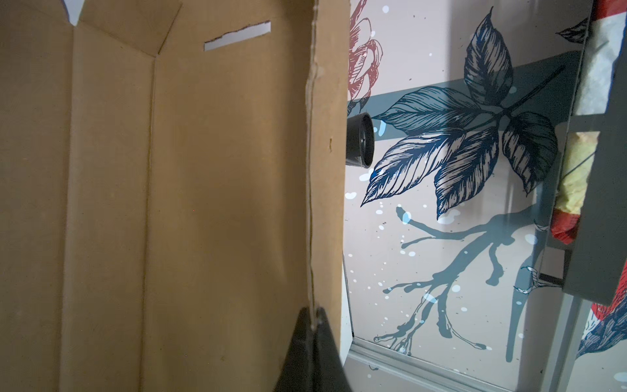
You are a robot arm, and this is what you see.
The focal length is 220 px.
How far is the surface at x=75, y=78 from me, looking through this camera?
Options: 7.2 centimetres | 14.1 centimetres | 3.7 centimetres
14.1 centimetres
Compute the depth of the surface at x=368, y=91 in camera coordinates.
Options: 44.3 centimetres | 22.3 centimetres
44.3 centimetres
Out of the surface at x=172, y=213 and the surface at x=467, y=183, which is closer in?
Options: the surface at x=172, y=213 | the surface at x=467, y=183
the surface at x=172, y=213
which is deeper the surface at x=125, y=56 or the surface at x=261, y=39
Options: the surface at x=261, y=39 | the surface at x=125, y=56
the surface at x=125, y=56
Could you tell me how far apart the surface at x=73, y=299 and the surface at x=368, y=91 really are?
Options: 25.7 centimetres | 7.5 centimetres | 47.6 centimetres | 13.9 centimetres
47.6 centimetres
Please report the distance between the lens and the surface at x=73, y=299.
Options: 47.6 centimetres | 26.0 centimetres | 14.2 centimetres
14.2 centimetres
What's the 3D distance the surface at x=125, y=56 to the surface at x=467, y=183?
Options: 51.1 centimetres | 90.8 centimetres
51.1 centimetres
